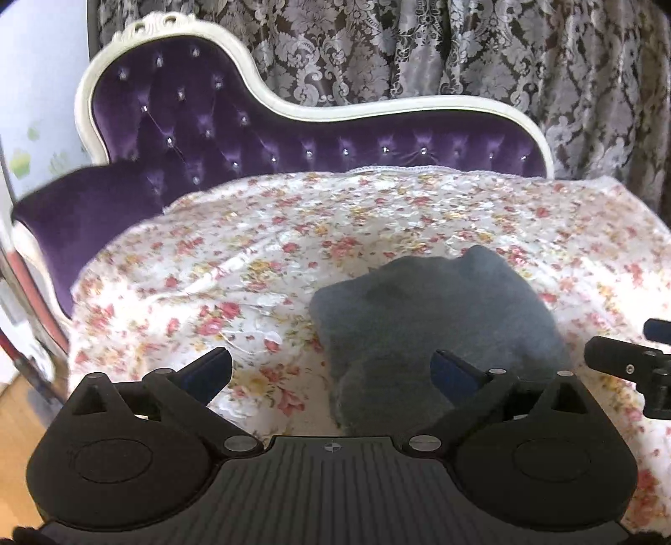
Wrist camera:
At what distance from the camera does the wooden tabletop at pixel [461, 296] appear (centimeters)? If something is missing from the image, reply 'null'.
null
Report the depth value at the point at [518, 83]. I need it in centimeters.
60.2 cm, roughly.
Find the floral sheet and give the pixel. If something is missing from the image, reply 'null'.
[235, 268]
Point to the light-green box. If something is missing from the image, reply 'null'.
null
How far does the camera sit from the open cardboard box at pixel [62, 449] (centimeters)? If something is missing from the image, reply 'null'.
null
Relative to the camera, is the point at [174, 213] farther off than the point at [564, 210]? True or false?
True.
